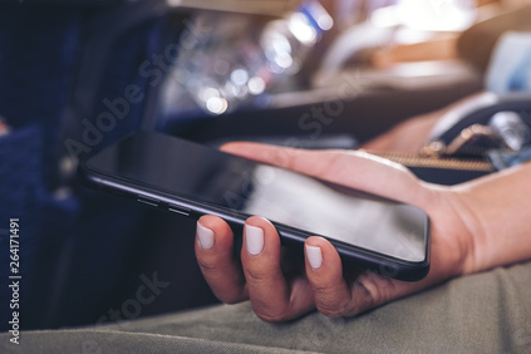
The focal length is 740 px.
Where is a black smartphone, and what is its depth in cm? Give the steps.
Location: (264, 197)
Edges: (96, 155), (427, 245)
Span in pixels = √((427 − 96)² + (245 − 155)²) = 343 px
Physical span ≈ 13.3 cm
Distance from the camera = focal length × physical span / span in pixels = 740 × 13.3 / 343 = 28.7 cm
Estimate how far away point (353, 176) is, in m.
0.33
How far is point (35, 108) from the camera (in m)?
0.38
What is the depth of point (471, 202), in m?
0.33
